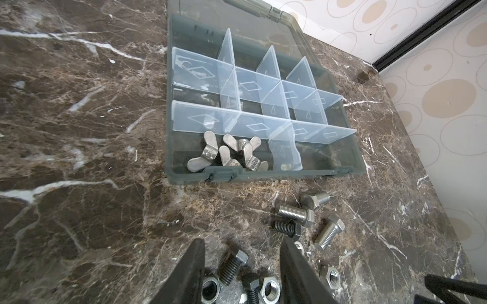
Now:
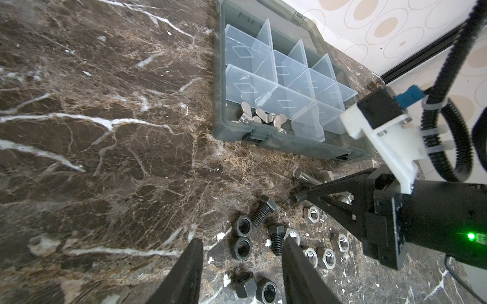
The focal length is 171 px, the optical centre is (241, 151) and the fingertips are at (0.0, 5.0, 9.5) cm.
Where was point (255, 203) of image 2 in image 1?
[226, 253]
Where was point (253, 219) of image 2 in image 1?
[221, 276]
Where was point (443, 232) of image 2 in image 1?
out of view
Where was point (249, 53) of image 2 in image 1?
[209, 73]
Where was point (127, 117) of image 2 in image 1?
[55, 181]
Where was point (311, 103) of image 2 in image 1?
[286, 124]
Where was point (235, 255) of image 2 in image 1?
out of view
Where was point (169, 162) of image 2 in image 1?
[112, 227]
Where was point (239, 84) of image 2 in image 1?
[195, 117]
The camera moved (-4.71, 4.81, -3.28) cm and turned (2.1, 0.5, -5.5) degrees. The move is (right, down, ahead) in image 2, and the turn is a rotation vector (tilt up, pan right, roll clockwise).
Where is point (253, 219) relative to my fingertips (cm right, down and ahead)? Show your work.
Same point in image 1: (221, 276)
Lens distortion: small
Without the rotation = (221, 276) rotated by (-2.1, -0.5, 5.5) degrees = (206, 283)
Parallax in y = 283 − 219 = 64 px
Pixels from centre = 283 − 151 = 132 px
Depth = (focal length × move down − pixels from centre × move ahead) / parallax = (171 × 4.81 − 132 × (-3.28)) / 64 = (822.51 − (-432.96)) / 64 = 1255.47 / 64 = 19.6 cm
Right of the camera ≈ 1.3 cm
Down from the camera ≈ 7.3 cm
Offset = (right, down, depth) − fingertips = (1.3, 7.3, 19.6) − (0.0, 5.0, 9.5) = (1.3, 2.3, 10.1) cm
Between the fingers? no
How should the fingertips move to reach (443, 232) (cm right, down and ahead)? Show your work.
Same point in image 1: out of view, so can't triangulate
Depth by eye ≈ 13.2 cm
Right of the camera ≈ 15.7 cm
Down from the camera ≈ 5.9 cm
Offset = (right, down, depth) − fingertips = (15.7, 5.9, 13.2) − (0.0, 5.0, 9.5) = (15.7, 0.9, 3.7) cm
Between the fingers? no
